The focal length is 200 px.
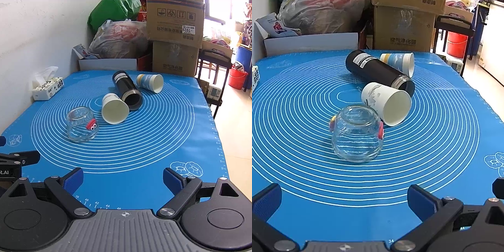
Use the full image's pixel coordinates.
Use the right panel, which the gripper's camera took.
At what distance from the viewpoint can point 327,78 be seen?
516 mm

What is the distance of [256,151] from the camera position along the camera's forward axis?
0.296 meters

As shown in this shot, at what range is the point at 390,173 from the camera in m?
0.291

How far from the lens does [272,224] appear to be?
0.671 feet

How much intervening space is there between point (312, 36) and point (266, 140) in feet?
1.634

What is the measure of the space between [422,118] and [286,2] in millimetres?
733

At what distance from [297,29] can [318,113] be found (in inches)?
17.24

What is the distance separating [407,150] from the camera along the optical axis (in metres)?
0.331

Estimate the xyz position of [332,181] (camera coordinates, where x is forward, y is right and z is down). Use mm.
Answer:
(271, -62, 77)

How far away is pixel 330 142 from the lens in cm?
33.0

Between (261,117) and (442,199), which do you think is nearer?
(442,199)

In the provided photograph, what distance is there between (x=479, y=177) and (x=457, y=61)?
2.425ft

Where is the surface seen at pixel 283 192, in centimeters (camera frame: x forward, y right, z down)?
(24.4, -12.7, 9.0)

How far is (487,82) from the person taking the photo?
1.828 metres

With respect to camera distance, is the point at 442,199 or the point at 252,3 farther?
the point at 252,3

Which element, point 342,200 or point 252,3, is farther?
point 252,3

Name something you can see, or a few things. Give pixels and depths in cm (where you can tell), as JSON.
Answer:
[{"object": "blue mat", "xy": [290, 178], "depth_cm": 26.6}, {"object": "black flask", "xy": [379, 72], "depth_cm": 43.4}, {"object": "glass cup", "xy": [357, 134]}, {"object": "white paper cup", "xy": [387, 102], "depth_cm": 34.1}]

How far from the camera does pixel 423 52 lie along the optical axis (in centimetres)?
76.1
